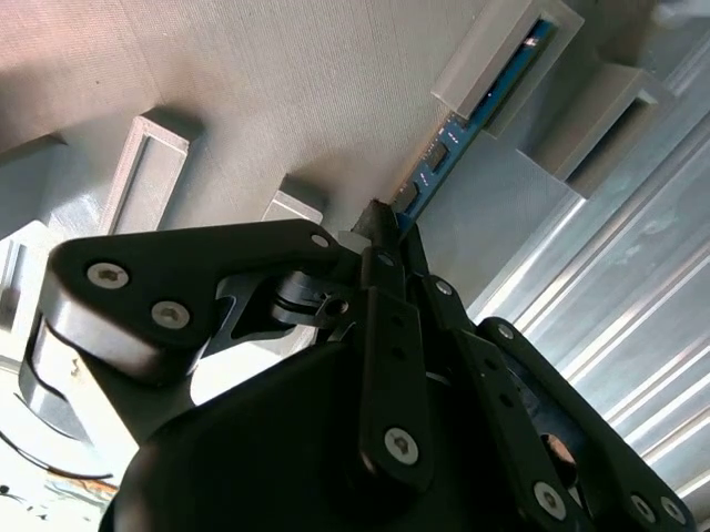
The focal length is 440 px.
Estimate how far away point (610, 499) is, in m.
0.080
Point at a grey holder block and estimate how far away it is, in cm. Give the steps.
Location: (610, 115)
Edge pixels: (574, 102), (630, 150)
Apparent size = √((630 − 574)² + (150 − 102)²) = 74 px
Physical size ≈ 2.2 cm
Depth = focal length × physical size / apparent size = 440 × 2.2 / 74 = 13.1 cm
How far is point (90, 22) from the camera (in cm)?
12.9
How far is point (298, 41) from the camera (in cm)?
13.2
